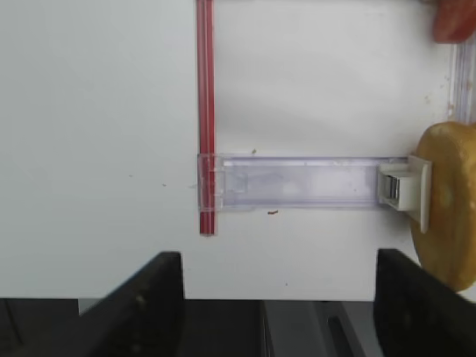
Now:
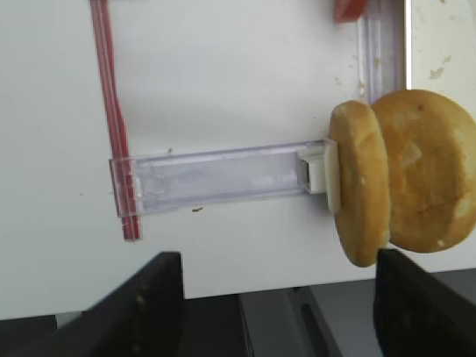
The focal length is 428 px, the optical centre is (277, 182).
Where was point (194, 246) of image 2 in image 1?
[262, 249]
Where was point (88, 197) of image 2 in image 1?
[170, 189]
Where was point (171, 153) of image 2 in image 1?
[255, 154]
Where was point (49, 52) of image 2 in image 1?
[153, 45]
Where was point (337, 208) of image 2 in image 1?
[426, 228]
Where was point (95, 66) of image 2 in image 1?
[194, 63]
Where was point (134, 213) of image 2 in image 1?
[213, 209]
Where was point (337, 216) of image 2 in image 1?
[422, 236]
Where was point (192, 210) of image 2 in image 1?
[267, 213]
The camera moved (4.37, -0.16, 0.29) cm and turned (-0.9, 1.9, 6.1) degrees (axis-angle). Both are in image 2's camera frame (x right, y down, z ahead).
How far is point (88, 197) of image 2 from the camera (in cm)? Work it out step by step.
Same point in image 1: (170, 189)
Lens distortion: small
Corrected for the turn = (170, 189) rotated by (0.9, -1.9, -6.1) degrees = (156, 195)
Disparity in x = 156 - 88 = 68 px
Pixels from centre = 156 - 277 = -121 px
Depth = (focal length * move right - pixels from centre * move ahead) / disparity = (428 * 4.37 - (-121) * 0.29) / 68 = (1870.36 - (-35.09)) / 68 = 1905.45 / 68 = 28.0 cm
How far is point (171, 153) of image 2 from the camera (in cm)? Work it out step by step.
Same point in image 1: (255, 154)
Lens distortion: small
Corrected for the turn = (255, 154) rotated by (0.9, -1.9, -6.1) degrees = (238, 150)
Disparity in x = 238 - 171 = 67 px
Pixels from centre = 238 - 277 = -39 px
Depth = (focal length * move right - pixels from centre * move ahead) / disparity = (428 * 4.37 - (-39) * 0.29) / 67 = (1870.36 - (-11.31)) / 67 = 1881.67 / 67 = 28.1 cm
